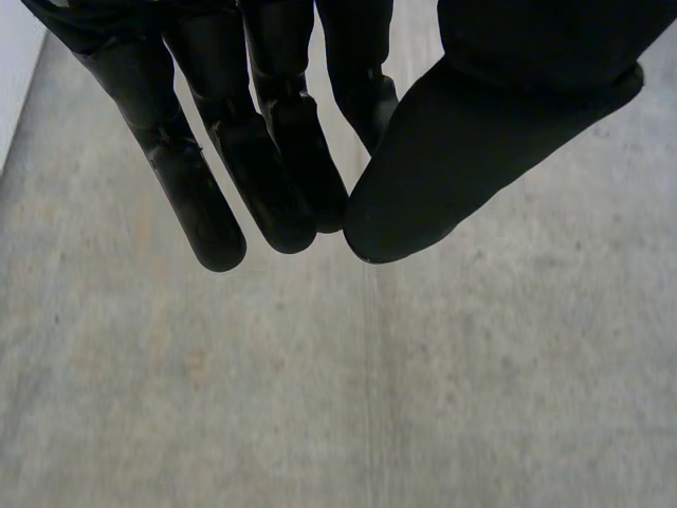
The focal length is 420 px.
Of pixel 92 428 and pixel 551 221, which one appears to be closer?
pixel 92 428

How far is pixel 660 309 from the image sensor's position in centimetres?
68.0

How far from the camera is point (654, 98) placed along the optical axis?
85.5cm

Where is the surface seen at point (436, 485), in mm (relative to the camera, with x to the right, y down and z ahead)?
(129, 302, 547)

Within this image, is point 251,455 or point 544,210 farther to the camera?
point 544,210

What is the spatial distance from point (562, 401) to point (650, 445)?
0.137 metres

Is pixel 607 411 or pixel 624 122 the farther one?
pixel 624 122

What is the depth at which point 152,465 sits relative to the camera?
51.9 centimetres

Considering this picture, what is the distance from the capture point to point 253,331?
0.594 m

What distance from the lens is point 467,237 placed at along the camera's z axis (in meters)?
0.688

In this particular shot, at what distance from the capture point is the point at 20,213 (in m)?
0.622

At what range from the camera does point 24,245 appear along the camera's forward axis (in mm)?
606

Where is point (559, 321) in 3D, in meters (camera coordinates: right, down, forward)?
(0.347, 0.101, 0.653)

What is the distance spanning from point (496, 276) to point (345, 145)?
1.110 feet

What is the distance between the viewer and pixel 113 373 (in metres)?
0.554

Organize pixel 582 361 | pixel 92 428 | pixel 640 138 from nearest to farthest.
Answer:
1. pixel 92 428
2. pixel 582 361
3. pixel 640 138

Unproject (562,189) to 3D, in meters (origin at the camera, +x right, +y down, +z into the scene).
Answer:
(0.402, -0.122, 0.746)

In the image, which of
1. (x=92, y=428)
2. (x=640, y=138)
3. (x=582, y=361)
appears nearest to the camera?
(x=92, y=428)

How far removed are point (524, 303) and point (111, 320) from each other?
24.33 inches

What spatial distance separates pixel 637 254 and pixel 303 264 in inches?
22.76

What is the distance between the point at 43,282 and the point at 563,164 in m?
0.882

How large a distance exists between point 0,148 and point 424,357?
0.715 metres

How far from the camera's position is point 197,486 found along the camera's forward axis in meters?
0.516
